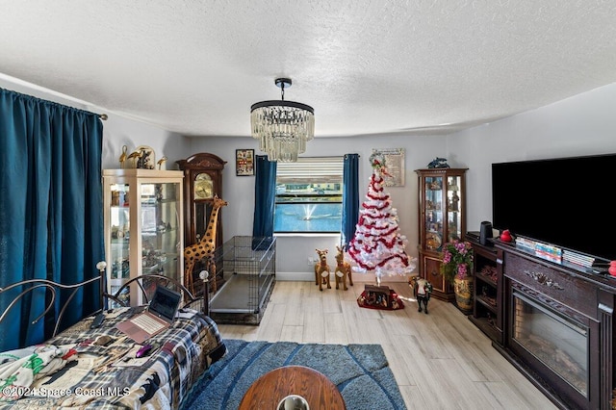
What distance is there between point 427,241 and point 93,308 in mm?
4067

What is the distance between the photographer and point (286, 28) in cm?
129

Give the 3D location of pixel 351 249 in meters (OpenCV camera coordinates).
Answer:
(0.65, 0.66, 4.04)

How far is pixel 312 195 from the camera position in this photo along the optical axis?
4648mm

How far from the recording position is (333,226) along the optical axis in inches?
184

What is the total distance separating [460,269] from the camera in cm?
339

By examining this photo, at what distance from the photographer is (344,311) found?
3.51 m

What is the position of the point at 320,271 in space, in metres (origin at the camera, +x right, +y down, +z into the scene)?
(0.20, 1.03, 4.21)

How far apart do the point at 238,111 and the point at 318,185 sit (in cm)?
213

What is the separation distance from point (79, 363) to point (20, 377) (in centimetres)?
26

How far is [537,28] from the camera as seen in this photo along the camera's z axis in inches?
51.3

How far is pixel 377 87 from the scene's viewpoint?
2100mm

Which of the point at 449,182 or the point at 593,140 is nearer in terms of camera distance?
the point at 593,140

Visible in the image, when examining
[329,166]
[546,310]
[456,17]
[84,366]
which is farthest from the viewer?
[329,166]

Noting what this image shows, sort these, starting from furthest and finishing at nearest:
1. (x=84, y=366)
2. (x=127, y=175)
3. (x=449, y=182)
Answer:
(x=449, y=182)
(x=127, y=175)
(x=84, y=366)

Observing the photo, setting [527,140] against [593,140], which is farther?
[527,140]

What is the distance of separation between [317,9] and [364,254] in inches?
127

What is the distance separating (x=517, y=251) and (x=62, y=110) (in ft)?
13.2

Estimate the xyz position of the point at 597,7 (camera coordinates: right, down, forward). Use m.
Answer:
(1.21, -0.83, 1.14)

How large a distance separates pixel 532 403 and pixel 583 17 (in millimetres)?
2483

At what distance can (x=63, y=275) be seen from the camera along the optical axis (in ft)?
7.50

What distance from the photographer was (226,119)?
3.16 m

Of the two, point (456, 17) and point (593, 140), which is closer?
point (456, 17)
